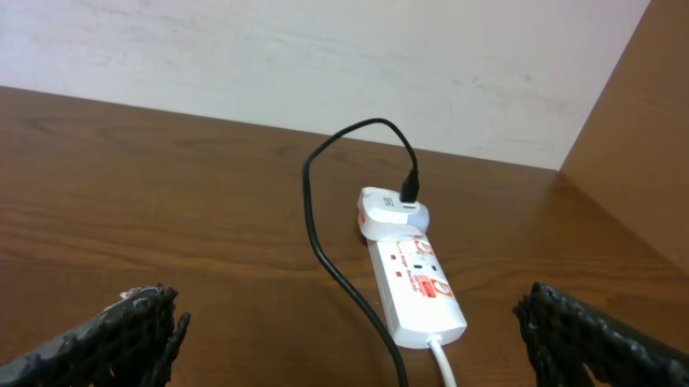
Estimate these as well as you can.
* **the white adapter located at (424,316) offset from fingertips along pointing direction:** 5.4 inches.
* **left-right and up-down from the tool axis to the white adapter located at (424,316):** Right by 2.5 inches and down by 5.2 inches.
